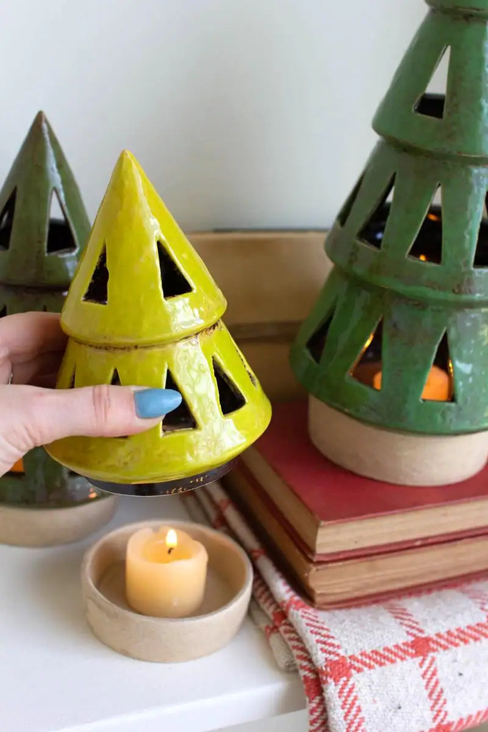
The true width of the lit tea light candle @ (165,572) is 47 mm.
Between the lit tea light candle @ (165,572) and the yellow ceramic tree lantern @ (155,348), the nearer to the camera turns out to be the yellow ceramic tree lantern.
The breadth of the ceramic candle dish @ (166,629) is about 92 mm.
